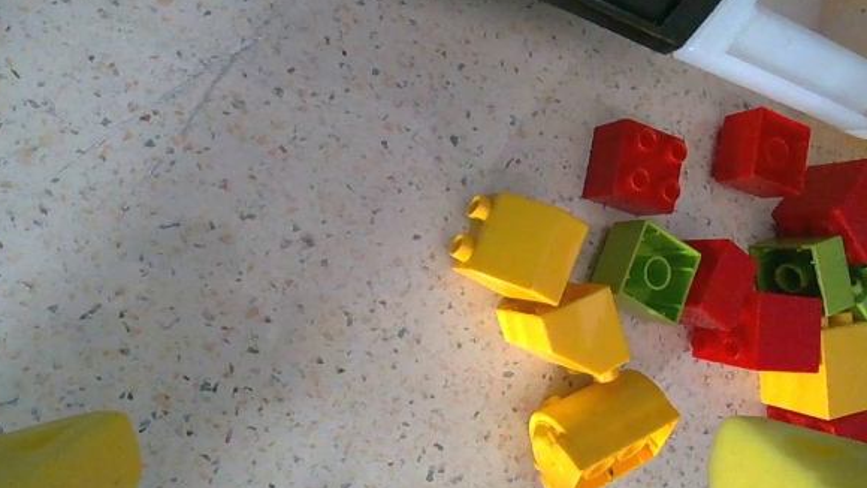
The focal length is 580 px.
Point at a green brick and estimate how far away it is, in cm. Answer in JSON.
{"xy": [648, 267], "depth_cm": 23.2}
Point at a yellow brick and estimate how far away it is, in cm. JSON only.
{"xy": [579, 334], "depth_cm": 20.1}
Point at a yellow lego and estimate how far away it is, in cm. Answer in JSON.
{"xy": [595, 433], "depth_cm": 20.3}
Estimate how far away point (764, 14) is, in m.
0.219
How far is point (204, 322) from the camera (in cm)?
18.8
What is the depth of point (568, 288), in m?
0.217
